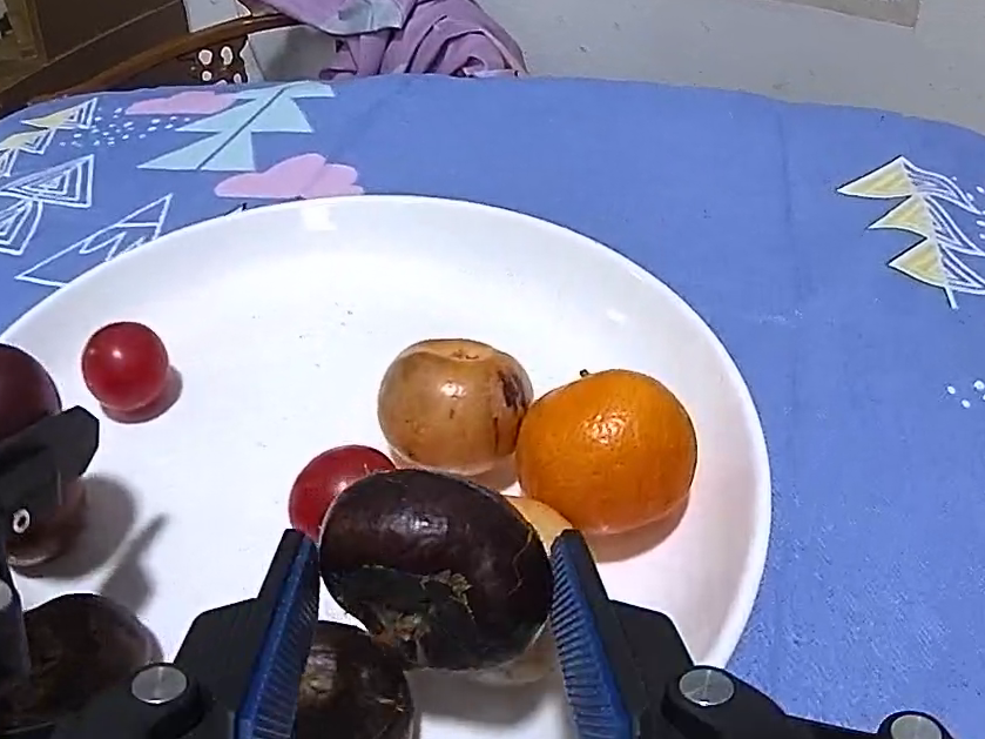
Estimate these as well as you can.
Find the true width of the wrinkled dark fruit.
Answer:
approximately 0.038m
